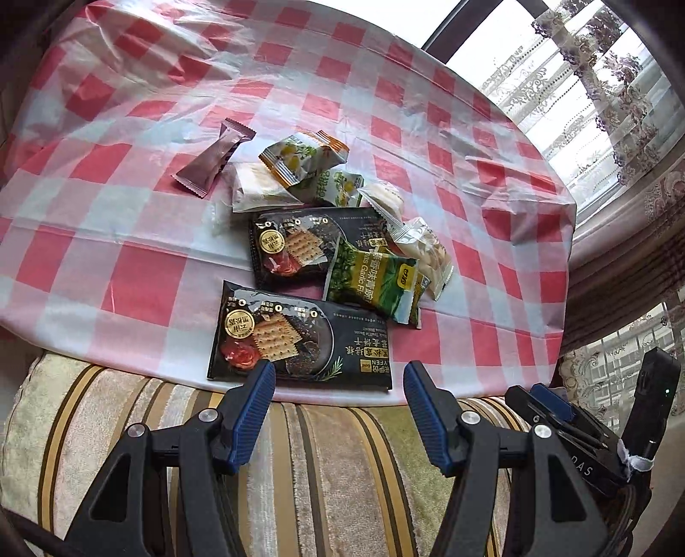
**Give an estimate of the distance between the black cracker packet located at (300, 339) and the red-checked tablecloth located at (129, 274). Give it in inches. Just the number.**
5.2

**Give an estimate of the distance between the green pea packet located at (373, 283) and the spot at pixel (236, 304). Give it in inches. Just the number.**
3.9

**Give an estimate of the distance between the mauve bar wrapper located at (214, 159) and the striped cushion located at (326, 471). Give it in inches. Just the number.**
9.3

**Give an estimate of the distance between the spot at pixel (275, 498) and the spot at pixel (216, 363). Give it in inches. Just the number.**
3.4

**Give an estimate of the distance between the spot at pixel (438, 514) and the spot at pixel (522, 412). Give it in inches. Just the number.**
4.1

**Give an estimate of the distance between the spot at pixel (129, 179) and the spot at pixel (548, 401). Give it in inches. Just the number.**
17.0

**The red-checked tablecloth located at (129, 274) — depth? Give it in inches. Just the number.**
5.6

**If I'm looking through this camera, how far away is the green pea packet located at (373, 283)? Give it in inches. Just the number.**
7.7

